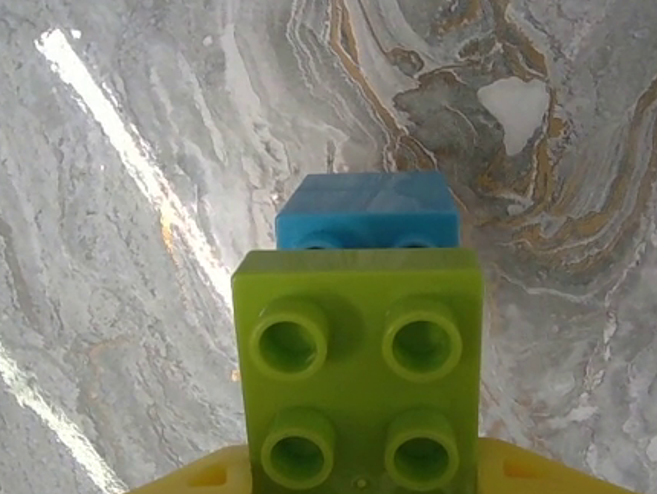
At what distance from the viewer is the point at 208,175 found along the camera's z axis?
0.608ft

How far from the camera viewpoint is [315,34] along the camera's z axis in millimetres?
167

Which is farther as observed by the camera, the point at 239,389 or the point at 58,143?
the point at 239,389

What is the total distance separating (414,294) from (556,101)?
0.113 m

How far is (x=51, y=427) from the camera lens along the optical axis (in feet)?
0.751

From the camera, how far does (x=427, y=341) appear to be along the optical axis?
7.8 centimetres

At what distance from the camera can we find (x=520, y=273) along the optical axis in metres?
0.183

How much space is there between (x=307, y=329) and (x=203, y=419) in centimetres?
15.8

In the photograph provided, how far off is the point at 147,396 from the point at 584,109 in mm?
174

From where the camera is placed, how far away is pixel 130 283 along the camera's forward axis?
0.202m

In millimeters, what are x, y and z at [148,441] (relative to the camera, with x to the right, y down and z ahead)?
(-67, 72, 225)

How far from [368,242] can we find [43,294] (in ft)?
0.478

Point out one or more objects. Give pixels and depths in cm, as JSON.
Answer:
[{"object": "blue brick", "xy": [367, 210], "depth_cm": 11.2}, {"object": "lime-green studded brick", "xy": [361, 386], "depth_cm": 7.9}]

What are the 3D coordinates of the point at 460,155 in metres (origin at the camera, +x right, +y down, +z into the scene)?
(0.039, -0.027, 0.173)

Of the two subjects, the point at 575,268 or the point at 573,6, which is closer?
the point at 573,6

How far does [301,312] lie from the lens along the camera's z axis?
0.246 ft

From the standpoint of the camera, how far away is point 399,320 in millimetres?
74

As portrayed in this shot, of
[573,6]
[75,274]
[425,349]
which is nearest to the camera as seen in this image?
[425,349]
